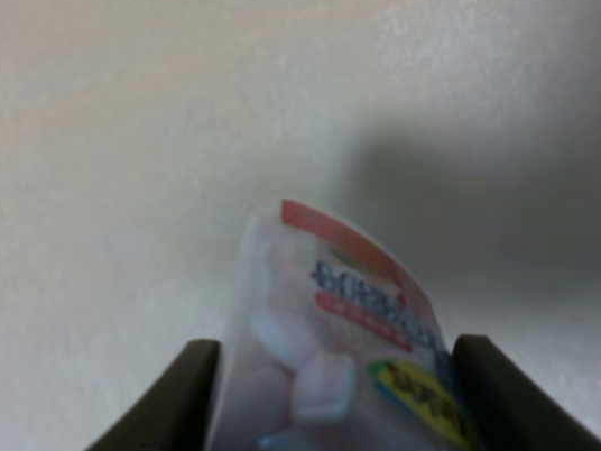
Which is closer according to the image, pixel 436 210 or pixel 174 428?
pixel 174 428

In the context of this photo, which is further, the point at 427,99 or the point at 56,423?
the point at 56,423

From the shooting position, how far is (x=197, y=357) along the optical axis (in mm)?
112

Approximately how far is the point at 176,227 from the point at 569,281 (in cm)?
11.4

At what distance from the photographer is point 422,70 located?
175 mm

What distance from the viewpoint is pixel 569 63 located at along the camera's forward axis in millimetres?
175

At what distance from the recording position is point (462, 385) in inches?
4.47

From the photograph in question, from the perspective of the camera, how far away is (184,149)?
0.594ft

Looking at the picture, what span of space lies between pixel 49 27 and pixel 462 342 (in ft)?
0.406

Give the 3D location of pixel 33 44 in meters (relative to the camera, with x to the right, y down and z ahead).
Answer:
(-0.066, -0.045, 0.170)

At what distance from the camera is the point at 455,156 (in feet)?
0.602

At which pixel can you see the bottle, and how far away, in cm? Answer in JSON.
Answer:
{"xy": [329, 328], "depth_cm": 9.5}

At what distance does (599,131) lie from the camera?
7.17 inches

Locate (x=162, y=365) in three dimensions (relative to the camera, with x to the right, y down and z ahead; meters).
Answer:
(-0.042, 0.042, 0.206)

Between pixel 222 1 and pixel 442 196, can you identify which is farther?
pixel 442 196

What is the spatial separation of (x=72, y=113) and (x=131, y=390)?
0.086m

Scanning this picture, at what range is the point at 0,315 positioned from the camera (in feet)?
0.650

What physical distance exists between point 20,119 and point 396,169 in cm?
9.9
